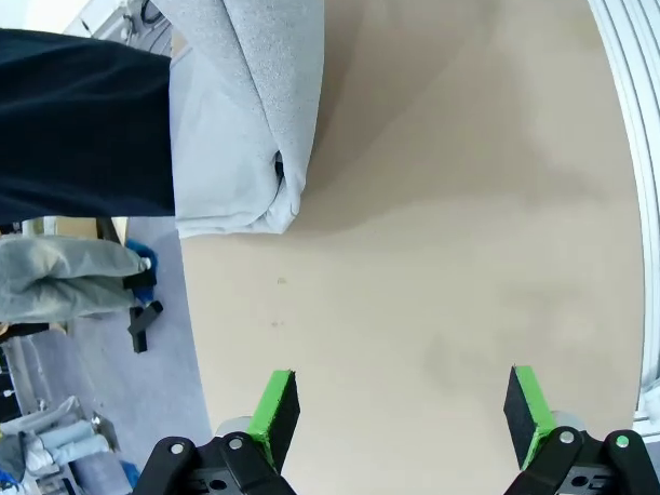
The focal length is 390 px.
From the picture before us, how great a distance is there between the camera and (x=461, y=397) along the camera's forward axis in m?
0.372

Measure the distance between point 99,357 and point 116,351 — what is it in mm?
295

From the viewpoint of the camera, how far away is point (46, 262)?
1.545m

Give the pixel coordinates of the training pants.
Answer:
(248, 95)

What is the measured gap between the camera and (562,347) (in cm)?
31.9

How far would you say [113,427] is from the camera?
2.462m

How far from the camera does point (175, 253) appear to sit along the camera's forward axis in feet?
6.183

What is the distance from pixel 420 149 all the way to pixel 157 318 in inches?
78.85

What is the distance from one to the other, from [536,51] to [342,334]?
364mm

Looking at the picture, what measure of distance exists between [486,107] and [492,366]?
254 mm

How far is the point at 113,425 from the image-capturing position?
2.459 m

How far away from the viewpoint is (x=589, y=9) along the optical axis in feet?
0.883

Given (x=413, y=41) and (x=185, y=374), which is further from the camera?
(x=185, y=374)

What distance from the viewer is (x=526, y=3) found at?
0.987ft

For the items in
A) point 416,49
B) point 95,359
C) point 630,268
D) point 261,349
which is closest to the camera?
point 630,268

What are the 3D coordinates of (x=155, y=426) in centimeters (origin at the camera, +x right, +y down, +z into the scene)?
(-112.5, 114.1, 215.1)

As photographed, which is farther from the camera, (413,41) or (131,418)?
(131,418)

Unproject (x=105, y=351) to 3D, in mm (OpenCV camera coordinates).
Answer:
(-1585, 729, 2373)
